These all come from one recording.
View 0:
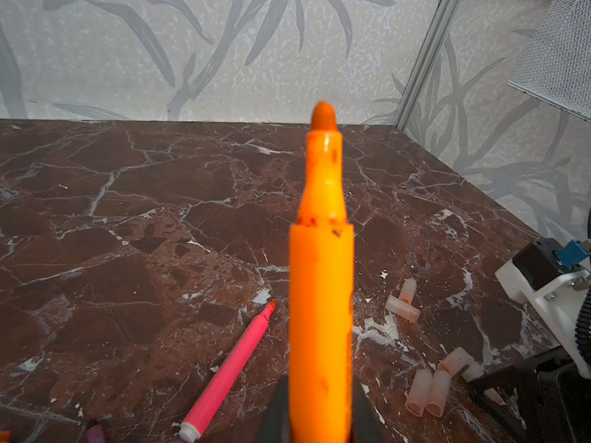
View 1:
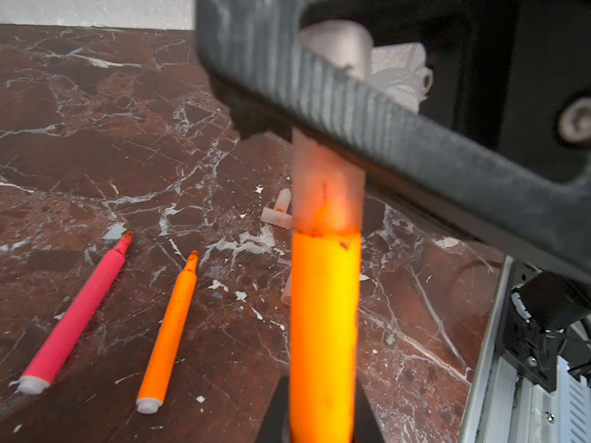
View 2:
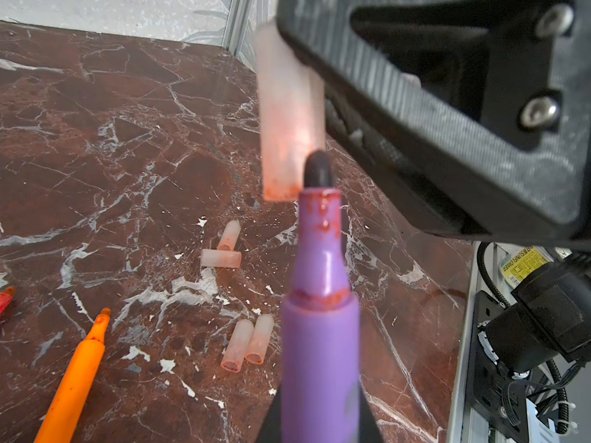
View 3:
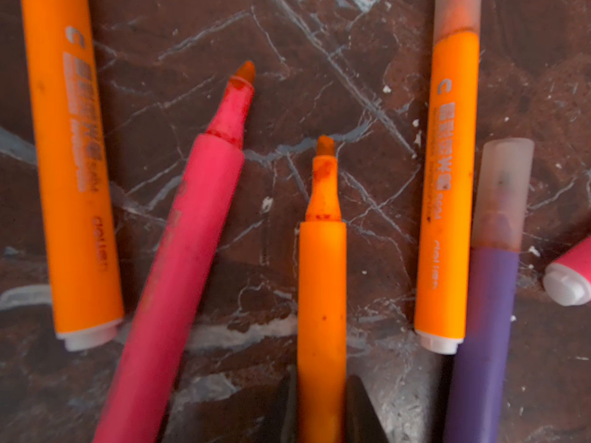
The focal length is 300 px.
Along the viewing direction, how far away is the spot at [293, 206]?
The depth at the spot at [293, 206] is 10.2 cm.

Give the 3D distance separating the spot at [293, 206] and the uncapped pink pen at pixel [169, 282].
The actual distance between the spot at [293, 206] and the uncapped pink pen at pixel [169, 282] is close to 4.3 cm.

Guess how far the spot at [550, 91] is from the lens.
The spot at [550, 91] has a depth from the camera of 11.0 cm.

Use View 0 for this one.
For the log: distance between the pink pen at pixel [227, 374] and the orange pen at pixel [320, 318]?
The real-world distance between the pink pen at pixel [227, 374] and the orange pen at pixel [320, 318] is approximately 20.1 cm.

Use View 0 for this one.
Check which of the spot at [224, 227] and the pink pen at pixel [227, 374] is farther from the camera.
Between the spot at [224, 227] and the pink pen at pixel [227, 374], the one lying at greater depth is the spot at [224, 227].

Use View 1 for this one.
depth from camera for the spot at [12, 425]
From where the picture was taken, the spot at [12, 425] is about 18.5 cm away.

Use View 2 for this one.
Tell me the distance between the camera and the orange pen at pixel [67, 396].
The distance between the camera and the orange pen at pixel [67, 396] comes out to 18.1 cm.

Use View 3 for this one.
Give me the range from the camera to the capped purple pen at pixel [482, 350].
Looking through the camera, the capped purple pen at pixel [482, 350] is about 9.0 cm away.

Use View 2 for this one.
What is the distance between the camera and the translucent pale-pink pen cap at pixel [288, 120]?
Measured from the camera, the translucent pale-pink pen cap at pixel [288, 120] is 6.7 cm away.

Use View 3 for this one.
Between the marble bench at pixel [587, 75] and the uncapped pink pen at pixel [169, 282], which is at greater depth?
Of the marble bench at pixel [587, 75] and the uncapped pink pen at pixel [169, 282], the more remote from the camera is the marble bench.

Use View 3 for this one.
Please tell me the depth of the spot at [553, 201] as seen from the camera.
The camera sees the spot at [553, 201] at a depth of 10.8 cm.

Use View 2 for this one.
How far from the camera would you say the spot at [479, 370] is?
Looking through the camera, the spot at [479, 370] is about 32.1 cm away.

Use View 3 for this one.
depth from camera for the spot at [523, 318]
The distance between the lens and the spot at [523, 318] is 10.5 cm.

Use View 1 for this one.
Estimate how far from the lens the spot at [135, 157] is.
The camera is separated from the spot at [135, 157] by 35.1 cm.

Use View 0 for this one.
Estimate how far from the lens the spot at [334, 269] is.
The spot at [334, 269] is at a depth of 6.0 cm.

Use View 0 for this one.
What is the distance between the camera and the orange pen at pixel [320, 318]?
From the lens, the orange pen at pixel [320, 318] is about 6.0 cm away.

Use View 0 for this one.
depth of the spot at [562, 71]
The spot at [562, 71] sits 48.5 cm from the camera.

